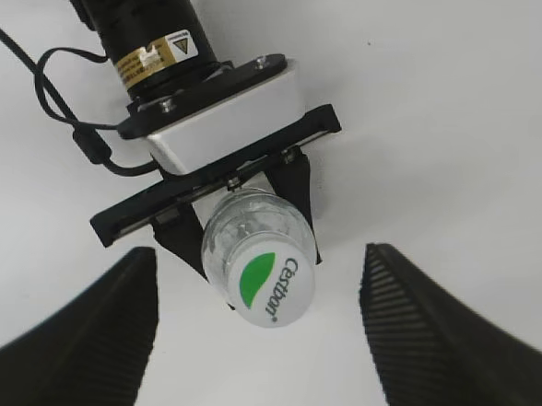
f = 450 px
- closer to camera (the spot at (415, 168) vs the cap near (273, 289)): the cap near (273, 289)
- direct distance the spot at (24, 73)–the cap near (273, 289): 25.1 cm
- the spot at (170, 121) depth: 17.1 cm
- the spot at (24, 73) camera depth: 30.2 cm
- the spot at (485, 100) depth from viewpoint: 31.2 cm
